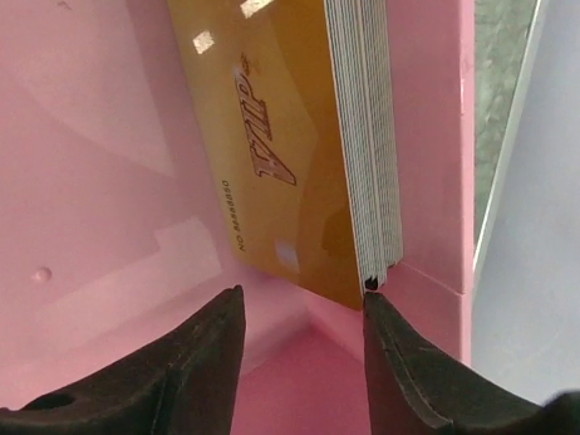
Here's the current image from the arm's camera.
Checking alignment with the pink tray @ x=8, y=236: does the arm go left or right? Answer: Left!
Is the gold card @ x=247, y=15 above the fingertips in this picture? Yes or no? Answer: Yes.
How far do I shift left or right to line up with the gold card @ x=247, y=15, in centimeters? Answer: It's 1.1 cm left.
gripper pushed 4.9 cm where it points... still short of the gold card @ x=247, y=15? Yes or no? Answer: no
